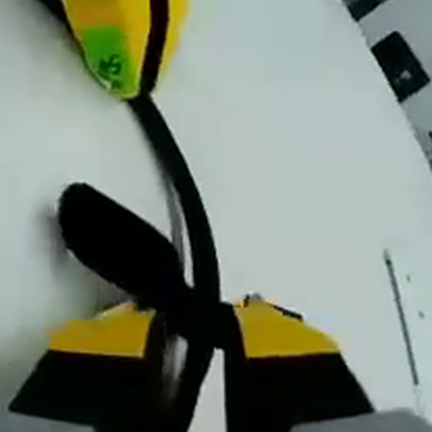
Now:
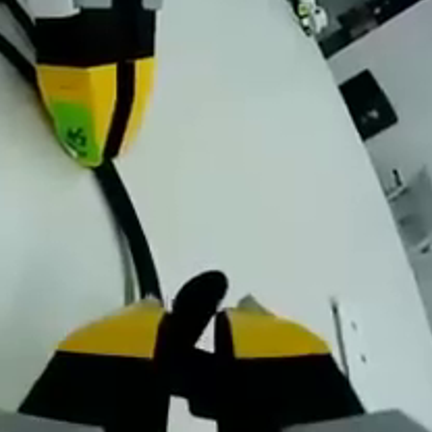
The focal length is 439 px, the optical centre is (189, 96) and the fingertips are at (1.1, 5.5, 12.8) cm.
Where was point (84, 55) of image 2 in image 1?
out of view
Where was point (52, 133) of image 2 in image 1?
[84, 65]
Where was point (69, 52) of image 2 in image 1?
out of view
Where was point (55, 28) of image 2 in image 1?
out of view
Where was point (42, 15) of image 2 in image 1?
out of view
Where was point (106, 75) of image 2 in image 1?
out of view
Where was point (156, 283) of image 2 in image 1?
[208, 231]
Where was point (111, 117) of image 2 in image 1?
[145, 45]
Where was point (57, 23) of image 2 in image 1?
out of view
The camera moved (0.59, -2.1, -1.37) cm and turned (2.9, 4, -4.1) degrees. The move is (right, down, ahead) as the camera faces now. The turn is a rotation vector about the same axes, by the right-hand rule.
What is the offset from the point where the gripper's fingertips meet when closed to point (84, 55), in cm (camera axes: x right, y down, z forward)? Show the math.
In image 1: out of view, so can't triangulate
Depth ≈ 15.9 cm
Right of the camera = (x − centre x) × depth / focal length = (84 − 189) × 15.9 / 439 = -3.8 cm
Down from the camera = (y − centre y) × depth / focal length = (55 − 96) × 15.9 / 439 = -1.5 cm
Offset = (right, down, depth) − fingertips = (-3.8, -1.5, 15.9) − (1.1, 5.5, 12.8) = (-4.9, -7.0, 3.1) cm
Between the fingers? no
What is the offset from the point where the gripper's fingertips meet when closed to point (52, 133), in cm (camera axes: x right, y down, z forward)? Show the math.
In image 1: (84, 65)
Lens distortion: small
Corrected for the turn = (84, 65) rotated by (-2.9, -4, 4.1) degrees = (53, 78)
Shift in y = 78 − 133 = -55 px
Pixels from centre = 78 − 96 = -18 px
Depth = (focal length × move down − pixels from centre × move ahead) / shift = (439 × (-2.1) − (-18) × (-1.37)) / (-55) = (-921.9 − 24.66) / (-55) = -946.56 / (-55) = 17.2 cm
Right of the camera ≈ -5.6 cm
Down from the camera ≈ 1.5 cm
Offset = (right, down, depth) − fingertips = (-5.6, 1.5, 17.2) − (1.1, 5.5, 12.8) = (-6.7, -4.0, 4.4) cm
Between the fingers? no
